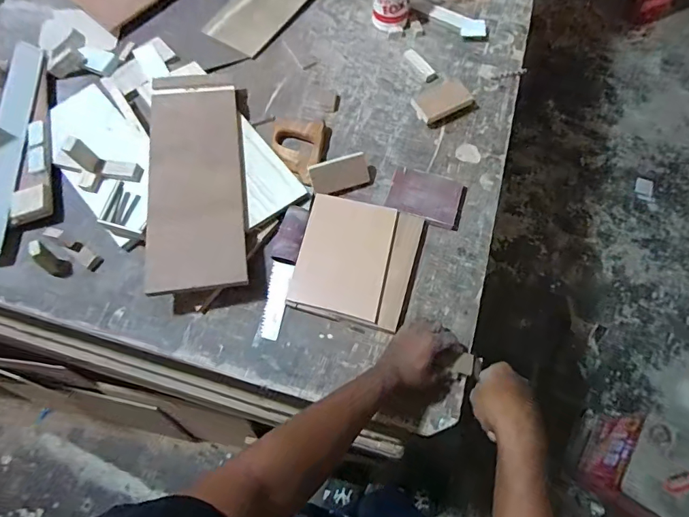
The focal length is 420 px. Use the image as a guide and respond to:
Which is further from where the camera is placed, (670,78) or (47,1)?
(670,78)

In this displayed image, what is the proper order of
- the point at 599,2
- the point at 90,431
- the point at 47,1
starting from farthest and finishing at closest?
the point at 599,2 → the point at 90,431 → the point at 47,1

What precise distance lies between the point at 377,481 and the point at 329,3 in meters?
1.341

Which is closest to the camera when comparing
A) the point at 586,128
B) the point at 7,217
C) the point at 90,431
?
the point at 7,217

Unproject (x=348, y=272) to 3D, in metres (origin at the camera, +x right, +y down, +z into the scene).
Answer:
(0.007, 0.024, 0.712)

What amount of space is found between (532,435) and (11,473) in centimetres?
167.2

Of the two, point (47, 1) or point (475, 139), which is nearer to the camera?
point (475, 139)

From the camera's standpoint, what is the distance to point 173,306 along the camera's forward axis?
72.9 centimetres

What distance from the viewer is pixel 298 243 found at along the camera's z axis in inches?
28.73

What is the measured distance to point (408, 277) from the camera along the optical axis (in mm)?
711

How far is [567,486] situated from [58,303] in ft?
4.852

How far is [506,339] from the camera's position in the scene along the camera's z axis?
1489mm

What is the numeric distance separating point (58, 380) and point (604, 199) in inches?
75.77

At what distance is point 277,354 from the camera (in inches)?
26.97

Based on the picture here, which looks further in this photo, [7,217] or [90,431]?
[90,431]

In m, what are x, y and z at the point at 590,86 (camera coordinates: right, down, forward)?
(1.082, -0.756, 1.854)

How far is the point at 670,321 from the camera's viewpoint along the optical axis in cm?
146.4

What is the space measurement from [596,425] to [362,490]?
75.7 cm

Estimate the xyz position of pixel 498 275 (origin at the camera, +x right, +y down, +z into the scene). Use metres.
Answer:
(0.574, 0.062, 1.571)

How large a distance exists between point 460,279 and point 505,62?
492 mm

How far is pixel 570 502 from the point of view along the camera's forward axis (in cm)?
129.6

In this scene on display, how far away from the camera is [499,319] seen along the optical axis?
1.519m

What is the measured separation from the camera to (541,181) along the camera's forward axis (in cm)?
171.4
